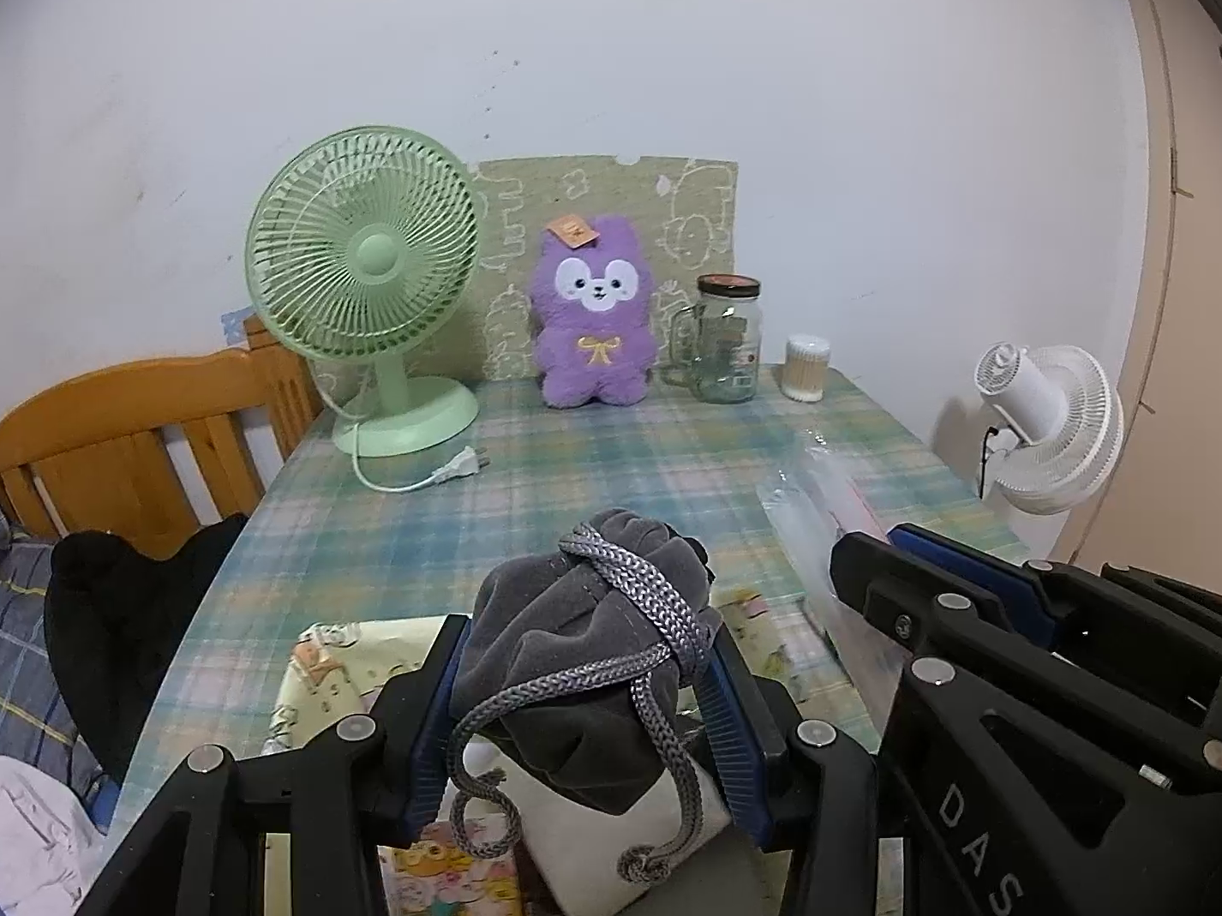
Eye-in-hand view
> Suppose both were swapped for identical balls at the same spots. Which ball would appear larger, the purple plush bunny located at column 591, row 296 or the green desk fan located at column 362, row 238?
the green desk fan
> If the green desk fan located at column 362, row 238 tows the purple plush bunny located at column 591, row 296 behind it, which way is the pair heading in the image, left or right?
left
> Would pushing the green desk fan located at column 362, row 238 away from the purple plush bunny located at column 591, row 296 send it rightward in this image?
no
